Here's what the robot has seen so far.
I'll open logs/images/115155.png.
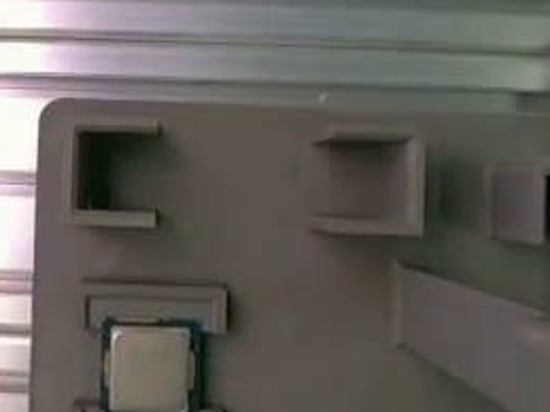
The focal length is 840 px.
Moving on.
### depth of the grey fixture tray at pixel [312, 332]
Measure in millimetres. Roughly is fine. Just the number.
340

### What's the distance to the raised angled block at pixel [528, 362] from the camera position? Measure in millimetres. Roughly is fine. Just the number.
213

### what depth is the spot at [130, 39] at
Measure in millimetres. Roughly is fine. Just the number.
334

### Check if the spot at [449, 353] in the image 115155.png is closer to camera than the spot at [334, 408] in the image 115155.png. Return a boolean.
true

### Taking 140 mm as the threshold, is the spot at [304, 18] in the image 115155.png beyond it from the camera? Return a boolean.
true

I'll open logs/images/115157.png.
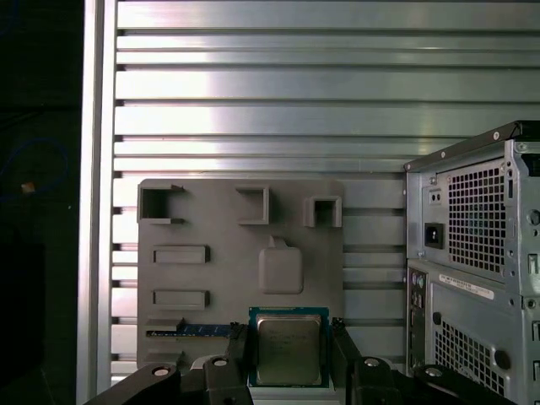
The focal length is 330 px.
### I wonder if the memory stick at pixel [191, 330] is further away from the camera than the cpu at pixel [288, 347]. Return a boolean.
true

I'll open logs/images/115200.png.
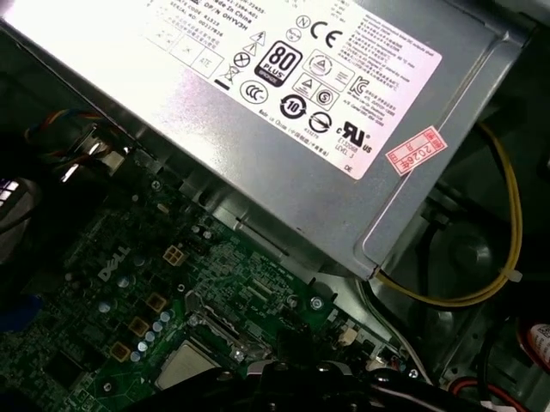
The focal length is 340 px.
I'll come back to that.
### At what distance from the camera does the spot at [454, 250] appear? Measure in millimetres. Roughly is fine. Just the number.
233

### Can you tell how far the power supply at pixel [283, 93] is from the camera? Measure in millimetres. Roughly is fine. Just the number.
90

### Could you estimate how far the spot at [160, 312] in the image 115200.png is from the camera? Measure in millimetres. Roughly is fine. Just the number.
217

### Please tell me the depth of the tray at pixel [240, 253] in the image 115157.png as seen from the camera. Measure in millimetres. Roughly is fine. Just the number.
354

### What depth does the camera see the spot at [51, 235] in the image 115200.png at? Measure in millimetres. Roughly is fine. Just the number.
173

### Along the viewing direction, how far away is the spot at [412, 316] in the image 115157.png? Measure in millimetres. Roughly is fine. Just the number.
336

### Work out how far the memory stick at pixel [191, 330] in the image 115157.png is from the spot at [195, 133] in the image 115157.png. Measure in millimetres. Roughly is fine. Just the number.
207

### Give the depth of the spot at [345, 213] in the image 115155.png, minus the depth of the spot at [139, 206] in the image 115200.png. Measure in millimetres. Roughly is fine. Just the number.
109

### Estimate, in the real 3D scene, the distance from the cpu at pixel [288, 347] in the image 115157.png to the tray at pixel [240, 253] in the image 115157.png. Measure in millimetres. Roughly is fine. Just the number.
210

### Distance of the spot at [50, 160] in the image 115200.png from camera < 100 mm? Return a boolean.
false

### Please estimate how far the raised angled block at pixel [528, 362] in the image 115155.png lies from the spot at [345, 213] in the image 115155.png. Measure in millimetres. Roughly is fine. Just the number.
135

